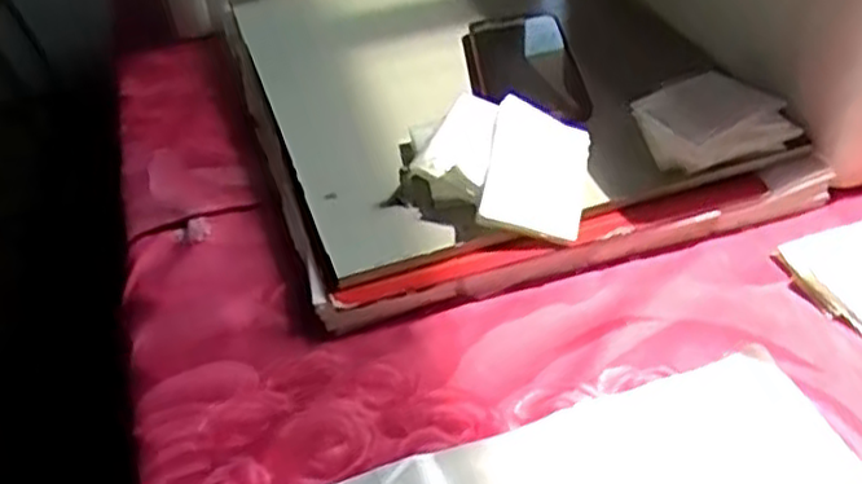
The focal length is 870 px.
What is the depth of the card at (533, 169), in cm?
57.1
